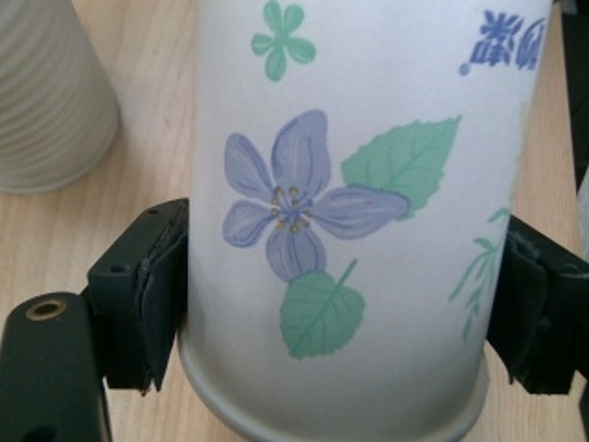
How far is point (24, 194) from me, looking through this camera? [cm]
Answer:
16.4 cm
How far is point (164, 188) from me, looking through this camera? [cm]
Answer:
17.5 cm
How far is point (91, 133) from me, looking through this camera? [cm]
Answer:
15.7 cm
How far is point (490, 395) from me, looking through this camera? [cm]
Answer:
17.5 cm
